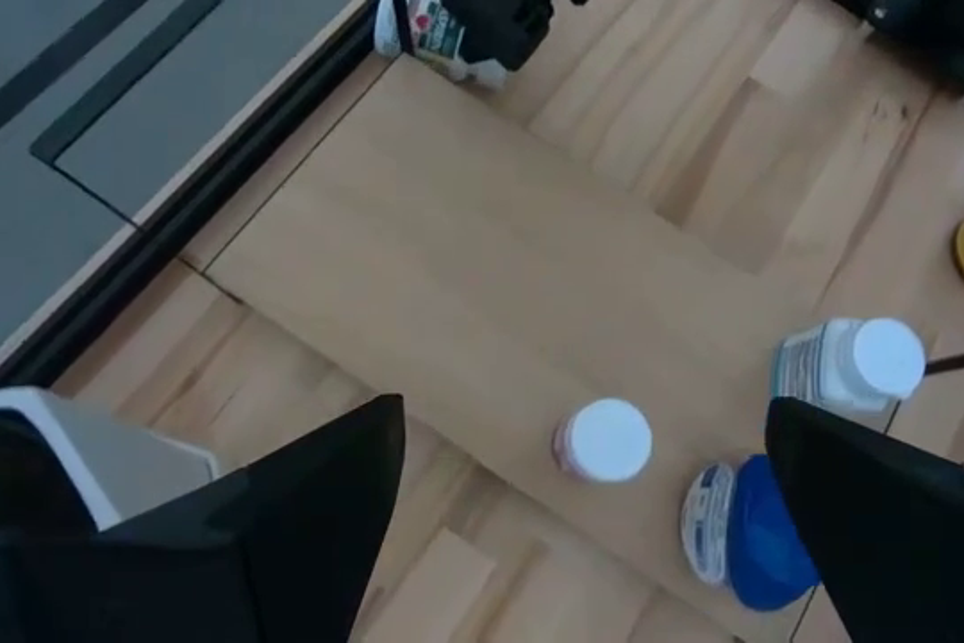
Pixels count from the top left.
How much should the hand move in the plane perpendicular to the gripper's axis to point right at the blue-lidded bottle at (747, 531)?
Answer:
right 8.0 centimetres, down 11.7 centimetres
How far do I need to slide sideways to line up with the white cap?
Answer:
right 1.7 centimetres
Operator question: is the white bottle at (854, 363) on the right of the gripper?
Answer:
yes
